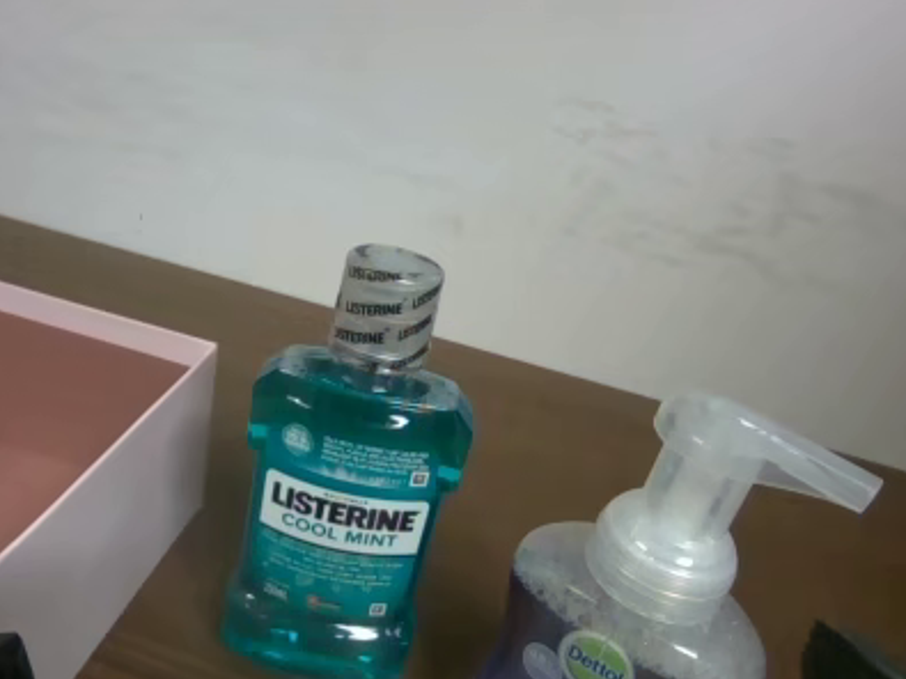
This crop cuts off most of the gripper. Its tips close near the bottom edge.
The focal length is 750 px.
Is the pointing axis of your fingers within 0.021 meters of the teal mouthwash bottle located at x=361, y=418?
no

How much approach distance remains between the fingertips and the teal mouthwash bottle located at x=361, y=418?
14.3 centimeters

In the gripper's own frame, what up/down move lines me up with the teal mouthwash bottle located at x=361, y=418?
3.3 centimeters down

